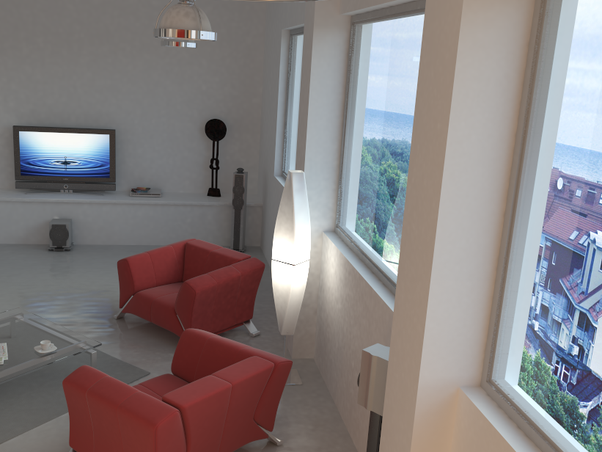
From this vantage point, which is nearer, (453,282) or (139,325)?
(453,282)

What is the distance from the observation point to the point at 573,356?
240 cm

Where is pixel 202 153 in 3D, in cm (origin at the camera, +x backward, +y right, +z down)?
(-957, -145, -107)

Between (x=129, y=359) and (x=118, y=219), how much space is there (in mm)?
3678

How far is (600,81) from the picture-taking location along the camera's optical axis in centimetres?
226

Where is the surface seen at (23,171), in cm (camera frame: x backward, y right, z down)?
(-892, -385, -76)

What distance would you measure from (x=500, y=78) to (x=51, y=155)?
7595mm

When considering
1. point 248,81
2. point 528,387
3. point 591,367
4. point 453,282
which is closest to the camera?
point 591,367

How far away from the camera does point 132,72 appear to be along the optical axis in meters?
9.10

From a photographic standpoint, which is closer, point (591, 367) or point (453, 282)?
point (591, 367)

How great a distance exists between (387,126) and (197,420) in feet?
7.41

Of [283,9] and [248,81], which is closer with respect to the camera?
[283,9]

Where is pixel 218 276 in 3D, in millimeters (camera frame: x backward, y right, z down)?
(-5927, -752, 459)

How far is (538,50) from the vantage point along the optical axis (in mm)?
2618

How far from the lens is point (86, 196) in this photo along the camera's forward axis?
899 cm

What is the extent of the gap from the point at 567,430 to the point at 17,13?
340 inches

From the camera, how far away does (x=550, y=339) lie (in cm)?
254

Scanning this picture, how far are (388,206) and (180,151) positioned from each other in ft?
18.8

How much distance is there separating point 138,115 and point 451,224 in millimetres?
7293

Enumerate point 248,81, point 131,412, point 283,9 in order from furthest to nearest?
1. point 248,81
2. point 283,9
3. point 131,412

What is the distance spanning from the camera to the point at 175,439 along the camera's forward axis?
3.61 meters

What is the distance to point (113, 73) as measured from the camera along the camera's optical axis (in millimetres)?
9057

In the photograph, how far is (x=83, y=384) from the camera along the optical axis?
12.7 ft
